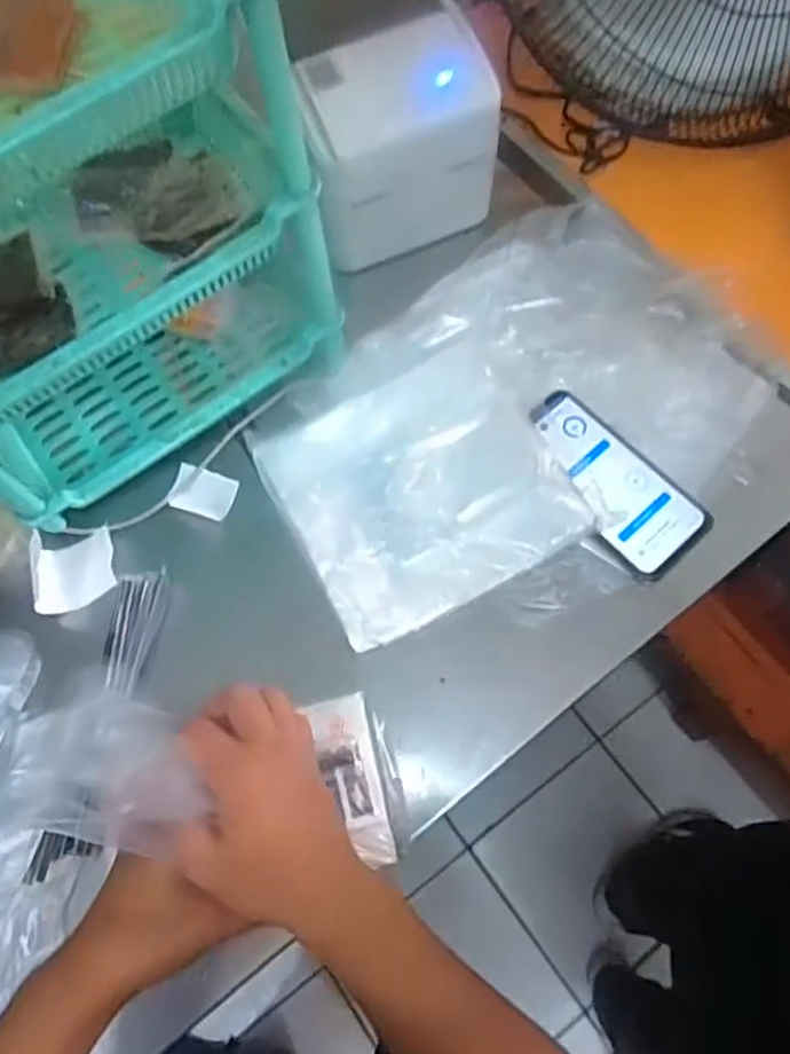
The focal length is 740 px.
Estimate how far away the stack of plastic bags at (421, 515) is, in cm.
58.2
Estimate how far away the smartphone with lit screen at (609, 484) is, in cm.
58.1
